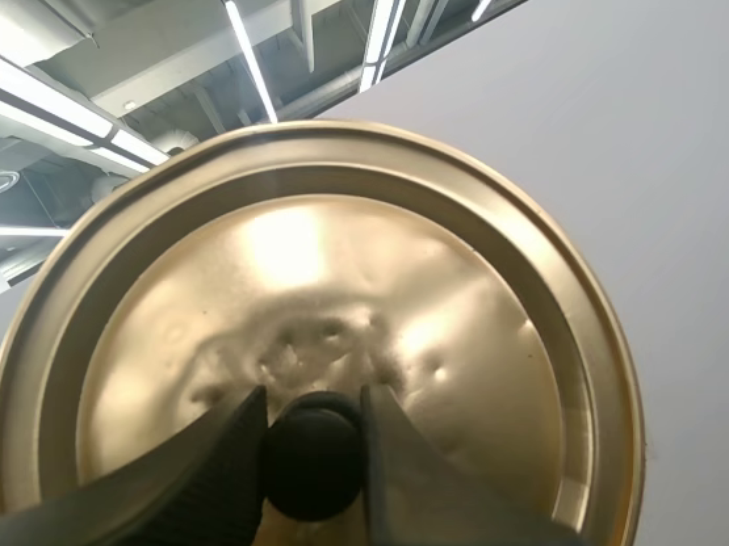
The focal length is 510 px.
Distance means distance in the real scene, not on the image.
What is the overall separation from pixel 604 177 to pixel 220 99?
3.391 meters

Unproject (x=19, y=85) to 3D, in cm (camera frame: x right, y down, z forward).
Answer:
(-132.3, -71.7, 195.7)

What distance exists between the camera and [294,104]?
366.7 cm

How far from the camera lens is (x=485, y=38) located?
0.354 meters

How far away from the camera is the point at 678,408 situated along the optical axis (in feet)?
1.098

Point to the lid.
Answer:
[334,255]

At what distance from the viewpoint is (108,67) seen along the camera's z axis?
97.66 inches

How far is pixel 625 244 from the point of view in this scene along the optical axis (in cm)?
34.1

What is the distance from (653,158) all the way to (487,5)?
3300 millimetres

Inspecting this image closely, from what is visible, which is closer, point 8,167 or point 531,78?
point 531,78

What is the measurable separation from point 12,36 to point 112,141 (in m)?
0.760

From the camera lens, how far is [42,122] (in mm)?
2222

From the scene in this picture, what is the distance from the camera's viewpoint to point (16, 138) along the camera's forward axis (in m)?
2.696

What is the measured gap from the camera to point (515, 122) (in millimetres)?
349

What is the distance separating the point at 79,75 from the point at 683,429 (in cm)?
282.7

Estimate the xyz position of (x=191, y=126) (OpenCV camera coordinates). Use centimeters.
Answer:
(-118.8, -100.4, 351.1)

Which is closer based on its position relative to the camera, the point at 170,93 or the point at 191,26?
the point at 191,26

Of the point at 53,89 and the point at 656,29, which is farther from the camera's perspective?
the point at 53,89
